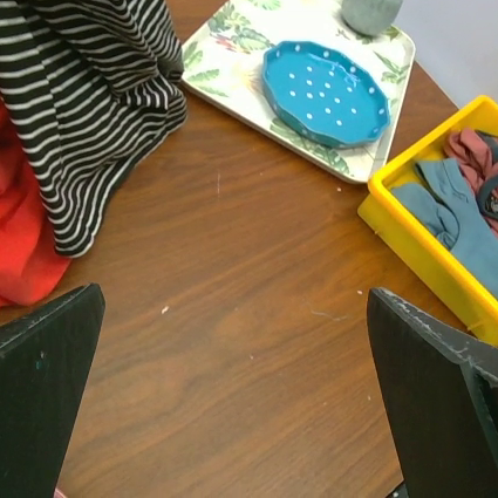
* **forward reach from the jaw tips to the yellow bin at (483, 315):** 16.8 centimeters
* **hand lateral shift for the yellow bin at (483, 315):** 25.3 centimeters to the right
